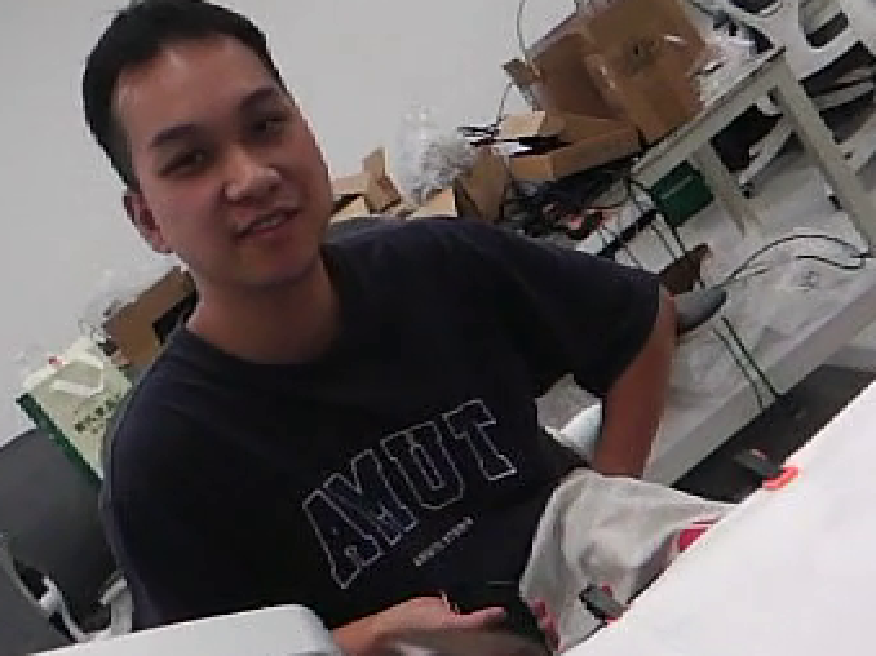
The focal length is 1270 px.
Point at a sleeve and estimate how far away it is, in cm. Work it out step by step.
Pixel: (577, 311)
Opposite edges: (528, 361), (562, 248)
Apparent size = √((562 - 528)² + (361 - 248)²) = 118 px
Real size ≈ 11.9 cm
Distance = focal length × real size / apparent size = 1270 × 11.9 / 118 = 128.1 cm
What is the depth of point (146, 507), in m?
1.097
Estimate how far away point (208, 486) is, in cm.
110.6
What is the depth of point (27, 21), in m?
3.483
